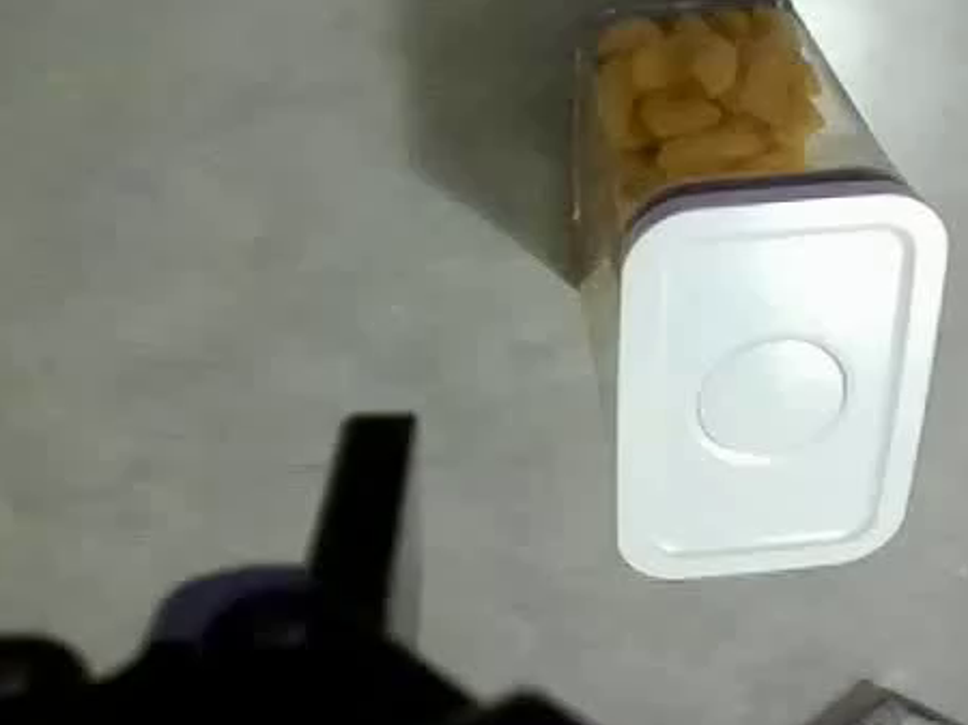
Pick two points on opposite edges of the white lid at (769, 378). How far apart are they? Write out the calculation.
Physical span: about 10.6 cm
Opposite edges: (616, 378), (928, 378)
Apparent span = 928 - 616 = 312 px
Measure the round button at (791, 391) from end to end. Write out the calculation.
Physical span: about 5.1 cm
Opposite edges: (700, 422), (844, 374)
Apparent span = sqrt((844 - 700)^2 + (422 - 374)^2) = 152 px
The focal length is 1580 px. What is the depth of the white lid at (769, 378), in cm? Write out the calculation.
Distance = focal length * physical span / apparent span = 1580 * 10.6 / 312 = 53.7 cm
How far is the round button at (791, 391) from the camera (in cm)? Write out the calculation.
Distance = focal length * physical span / apparent span = 1580 * 5.1 / 152 = 53.0 cm
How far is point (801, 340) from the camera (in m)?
0.52
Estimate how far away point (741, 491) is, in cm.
55.7
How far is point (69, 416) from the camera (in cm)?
71.3
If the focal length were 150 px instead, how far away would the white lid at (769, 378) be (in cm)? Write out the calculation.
Distance = focal length * physical span / apparent span = 150 * 10.6 / 312 = 5.1 cm
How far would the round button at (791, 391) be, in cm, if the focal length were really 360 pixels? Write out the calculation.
Distance = focal length * physical span / apparent span = 360 * 5.1 / 152 = 12.1 cm
